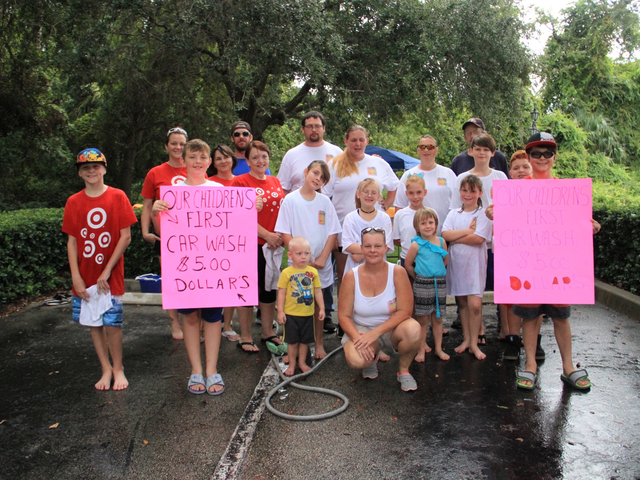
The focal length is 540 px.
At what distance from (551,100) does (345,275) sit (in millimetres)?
24796

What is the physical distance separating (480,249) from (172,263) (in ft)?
8.61

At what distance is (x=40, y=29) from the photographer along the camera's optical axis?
10.9 m

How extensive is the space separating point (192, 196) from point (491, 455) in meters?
2.67

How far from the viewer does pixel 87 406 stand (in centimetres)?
384

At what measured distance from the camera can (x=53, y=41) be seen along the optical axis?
10816 mm

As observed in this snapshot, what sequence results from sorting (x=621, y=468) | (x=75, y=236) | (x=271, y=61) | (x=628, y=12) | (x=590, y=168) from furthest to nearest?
(x=628, y=12)
(x=590, y=168)
(x=271, y=61)
(x=75, y=236)
(x=621, y=468)

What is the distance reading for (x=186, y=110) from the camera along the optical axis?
1234 cm

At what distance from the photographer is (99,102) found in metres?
12.3

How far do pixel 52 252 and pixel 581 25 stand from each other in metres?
28.1

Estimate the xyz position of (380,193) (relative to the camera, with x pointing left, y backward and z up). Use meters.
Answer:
(-0.55, -4.85, 0.41)

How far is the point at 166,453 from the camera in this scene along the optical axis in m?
3.15

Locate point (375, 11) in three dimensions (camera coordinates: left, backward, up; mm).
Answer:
(-1150, -11251, 4769)

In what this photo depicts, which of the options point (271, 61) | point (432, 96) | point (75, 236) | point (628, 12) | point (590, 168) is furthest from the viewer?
point (628, 12)

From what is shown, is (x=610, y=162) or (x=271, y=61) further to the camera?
(x=610, y=162)

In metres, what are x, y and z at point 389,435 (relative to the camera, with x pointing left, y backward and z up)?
(-0.43, -3.32, -1.20)

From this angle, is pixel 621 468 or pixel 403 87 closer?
pixel 621 468

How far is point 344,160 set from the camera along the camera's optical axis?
5259 millimetres

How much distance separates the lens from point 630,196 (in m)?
13.0

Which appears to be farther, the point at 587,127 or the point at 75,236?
the point at 587,127

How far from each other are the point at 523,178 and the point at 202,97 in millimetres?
9723

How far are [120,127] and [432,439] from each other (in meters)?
11.8

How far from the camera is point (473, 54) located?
448 inches
